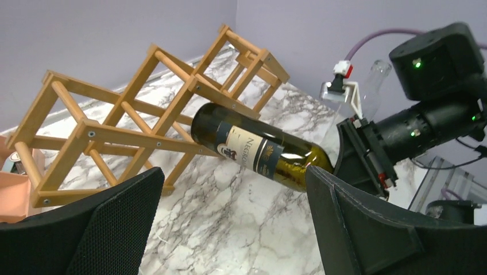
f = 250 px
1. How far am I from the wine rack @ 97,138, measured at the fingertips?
22.4 cm
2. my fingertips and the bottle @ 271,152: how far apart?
19.2 cm
